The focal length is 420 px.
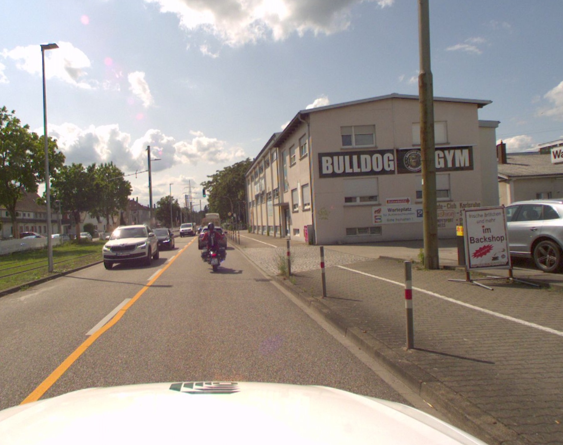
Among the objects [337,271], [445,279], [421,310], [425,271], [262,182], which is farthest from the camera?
[262,182]

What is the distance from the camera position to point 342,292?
8.66 meters

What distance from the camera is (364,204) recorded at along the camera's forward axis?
2491cm

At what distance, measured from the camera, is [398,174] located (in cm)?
2518

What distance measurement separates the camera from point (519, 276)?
9283mm

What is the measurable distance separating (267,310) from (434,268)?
18.6ft

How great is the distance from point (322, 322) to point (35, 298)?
689 centimetres

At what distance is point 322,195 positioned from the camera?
2445 centimetres

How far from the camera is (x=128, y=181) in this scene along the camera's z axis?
62803 millimetres

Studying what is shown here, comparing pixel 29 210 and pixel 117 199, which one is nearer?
pixel 117 199

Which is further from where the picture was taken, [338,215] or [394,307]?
[338,215]

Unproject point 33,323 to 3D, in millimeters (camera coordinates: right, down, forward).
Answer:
(-4115, 1662, 6262)

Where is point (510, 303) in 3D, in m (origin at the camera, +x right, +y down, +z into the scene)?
(3.43, 1.25, 7.34)

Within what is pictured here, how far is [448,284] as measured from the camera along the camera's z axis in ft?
30.5

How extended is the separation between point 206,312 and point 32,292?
19.8 feet

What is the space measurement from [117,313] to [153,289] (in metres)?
2.62

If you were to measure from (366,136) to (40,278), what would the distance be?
1893 centimetres

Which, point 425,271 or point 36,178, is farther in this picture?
point 36,178

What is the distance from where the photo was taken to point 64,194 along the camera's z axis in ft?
142

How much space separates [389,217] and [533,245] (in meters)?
13.9

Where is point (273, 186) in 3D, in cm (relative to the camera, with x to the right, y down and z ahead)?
(-105, -318, 3834)

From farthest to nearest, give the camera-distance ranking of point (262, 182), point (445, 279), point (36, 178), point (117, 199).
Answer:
1. point (117, 199)
2. point (262, 182)
3. point (36, 178)
4. point (445, 279)

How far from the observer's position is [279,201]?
34232 millimetres
